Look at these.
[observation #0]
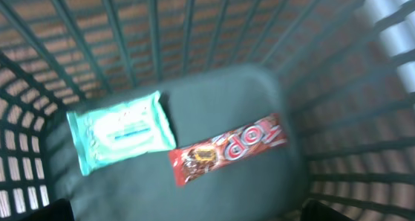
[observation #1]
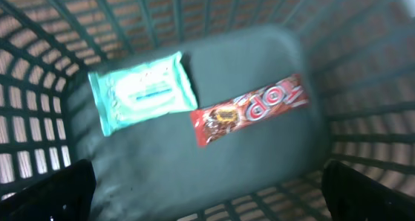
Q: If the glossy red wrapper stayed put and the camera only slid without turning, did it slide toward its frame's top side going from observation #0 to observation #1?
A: no
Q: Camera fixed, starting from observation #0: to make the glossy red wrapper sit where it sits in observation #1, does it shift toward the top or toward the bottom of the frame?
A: toward the top
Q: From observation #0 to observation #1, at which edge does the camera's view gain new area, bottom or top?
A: bottom
